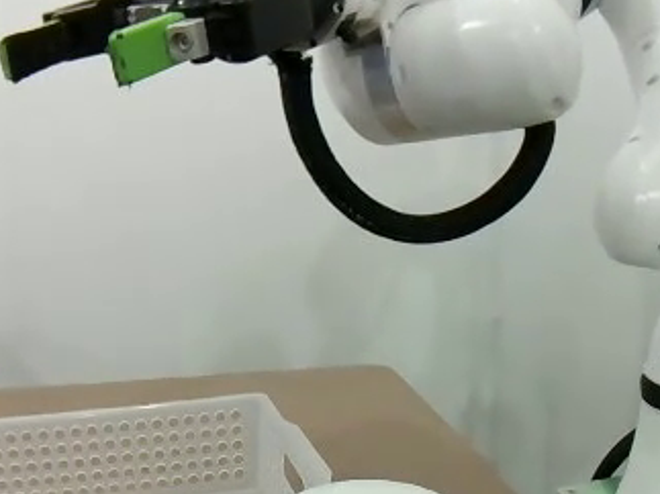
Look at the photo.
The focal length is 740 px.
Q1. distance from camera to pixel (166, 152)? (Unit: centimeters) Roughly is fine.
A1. 129 cm

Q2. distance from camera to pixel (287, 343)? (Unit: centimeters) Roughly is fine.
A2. 141 cm

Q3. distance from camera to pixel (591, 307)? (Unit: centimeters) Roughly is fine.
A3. 153 cm

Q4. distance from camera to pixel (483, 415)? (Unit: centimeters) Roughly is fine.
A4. 154 cm

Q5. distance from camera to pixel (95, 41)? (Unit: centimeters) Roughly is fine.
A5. 38 cm

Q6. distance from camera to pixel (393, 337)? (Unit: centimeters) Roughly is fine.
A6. 147 cm

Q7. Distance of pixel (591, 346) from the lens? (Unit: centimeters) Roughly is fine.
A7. 155 cm

